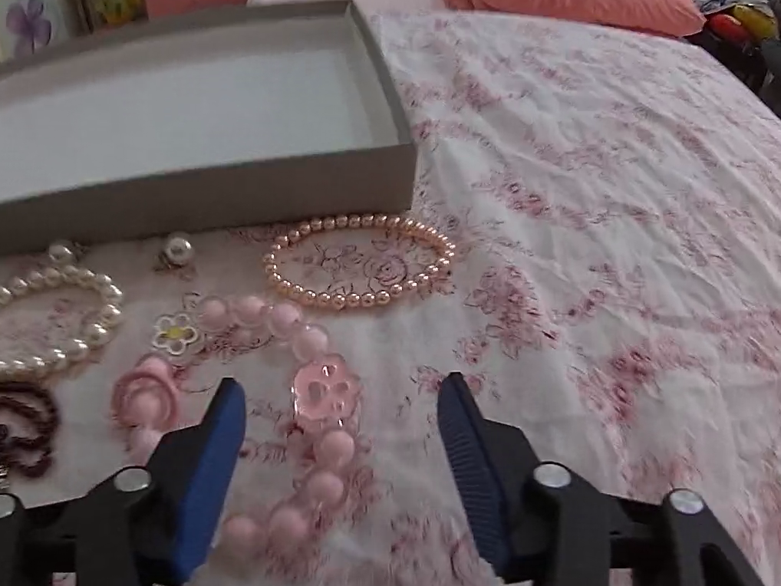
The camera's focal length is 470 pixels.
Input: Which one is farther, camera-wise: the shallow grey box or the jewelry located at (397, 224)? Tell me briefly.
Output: The shallow grey box is the more distant one.
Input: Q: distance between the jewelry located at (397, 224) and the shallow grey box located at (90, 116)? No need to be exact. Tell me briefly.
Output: approx 22 cm
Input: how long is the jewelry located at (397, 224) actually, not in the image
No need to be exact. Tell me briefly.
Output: It comes to about 7 cm.
